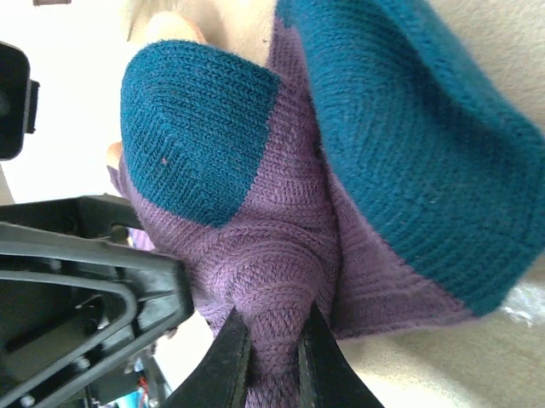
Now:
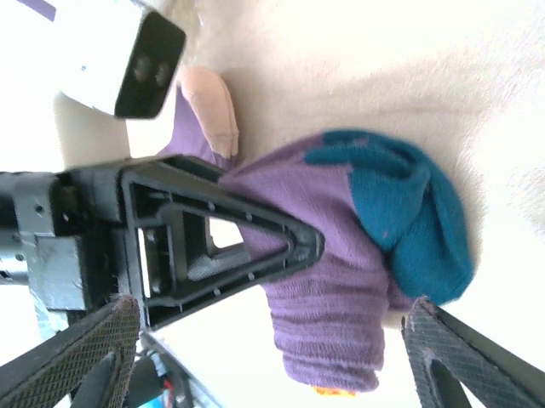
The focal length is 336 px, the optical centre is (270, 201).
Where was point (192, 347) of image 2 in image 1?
[167, 354]
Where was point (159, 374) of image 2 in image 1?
[136, 369]
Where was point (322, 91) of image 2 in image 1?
hidden
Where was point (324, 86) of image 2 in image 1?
hidden
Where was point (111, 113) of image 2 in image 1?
out of view
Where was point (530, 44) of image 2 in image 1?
out of view
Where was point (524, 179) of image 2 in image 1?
out of view
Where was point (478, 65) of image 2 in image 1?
out of view
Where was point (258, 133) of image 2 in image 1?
hidden
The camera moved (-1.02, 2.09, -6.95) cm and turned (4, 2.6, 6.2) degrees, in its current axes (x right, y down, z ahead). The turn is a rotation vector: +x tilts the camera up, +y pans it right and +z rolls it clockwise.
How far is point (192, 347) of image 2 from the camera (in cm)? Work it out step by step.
Same point in image 1: (167, 354)
Lens distortion: small
With the camera's turn undone = (167, 354) rotated by (-4, -2.6, -6.2) degrees = (165, 398)
Parallax in y = 398 - 347 = 51 px
Pixels from centre = 398 - 201 = 197 px
Depth = (focal length * move down - pixels from centre * move ahead) / parallax = (336 * 2.09 - 197 * (-6.95)) / 51 = (702.24 - (-1369.15)) / 51 = 2071.39 / 51 = 40.6 cm
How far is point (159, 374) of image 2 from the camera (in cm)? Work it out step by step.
Same point in image 1: (136, 369)
Lens distortion: small
With the camera's turn undone = (136, 369) rotated by (-4, -2.6, -6.2) degrees = (134, 418)
Parallax in y = 418 - 374 = 44 px
Pixels from centre = 418 - 201 = 217 px
Depth = (focal length * move down - pixels from centre * move ahead) / parallax = (336 * 2.09 - 217 * (-6.95)) / 44 = (702.24 - (-1508.15)) / 44 = 2210.39 / 44 = 50.2 cm
